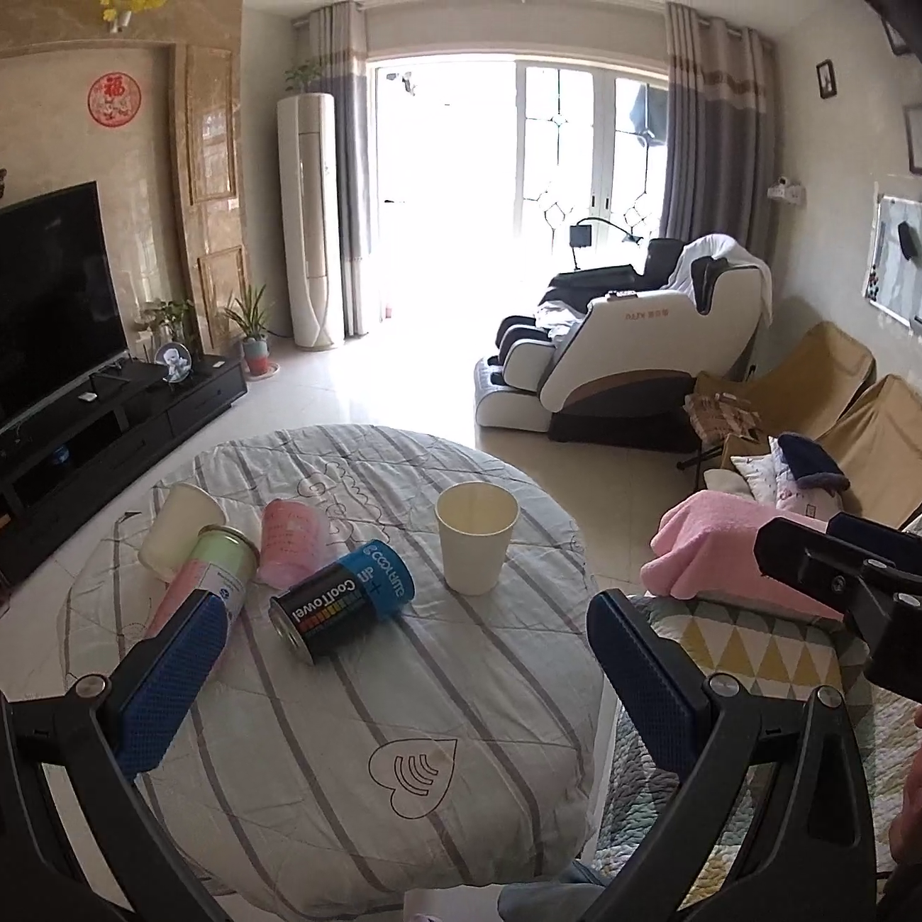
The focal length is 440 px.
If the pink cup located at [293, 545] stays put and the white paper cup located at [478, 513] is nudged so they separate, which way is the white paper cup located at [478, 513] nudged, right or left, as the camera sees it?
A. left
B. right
B

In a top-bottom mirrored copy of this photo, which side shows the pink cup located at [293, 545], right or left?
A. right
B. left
B

